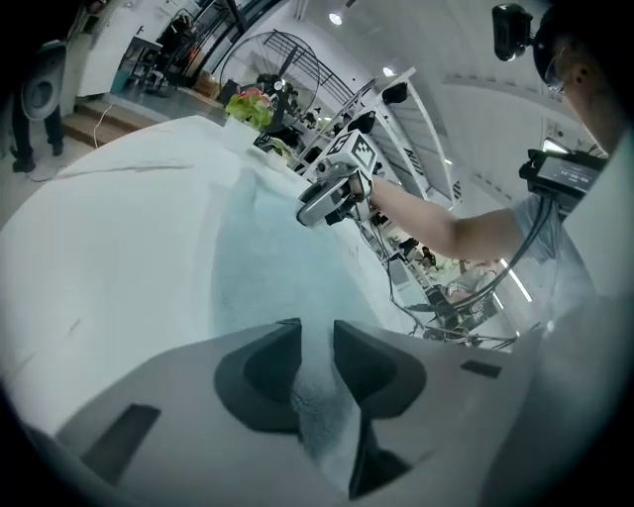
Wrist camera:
What's the depth of the spot at 401,161 in this frame? Round it. Use a full sentence. Looking through the camera, the spot at 401,161 is about 136 centimeters away.
Say the depth of the spot at 317,207. Round it. Use a full sentence. The estimated depth of the spot at 317,207 from the camera is 22 centimeters.
Which is closest to the camera between the spot at 211,163 and the spot at 368,253? Use a full sentence. Comparing the spot at 211,163 and the spot at 368,253, the smaller distance from the camera belongs to the spot at 211,163.
what depth is the spot at 256,204 at
Round it. Use a full sentence. The distance from the camera to the spot at 256,204 is 21 centimeters.
Which is at a greater distance from the camera, the spot at 211,146 or the spot at 221,141? Use a full sentence. Given the spot at 211,146 and the spot at 221,141, the farther one from the lens is the spot at 221,141.
Kindly provide the distance between the spot at 317,207 and the spot at 211,146. Round it. Use a full sentence. As the crow flies, the spot at 317,207 to the spot at 211,146 is 25 centimeters.
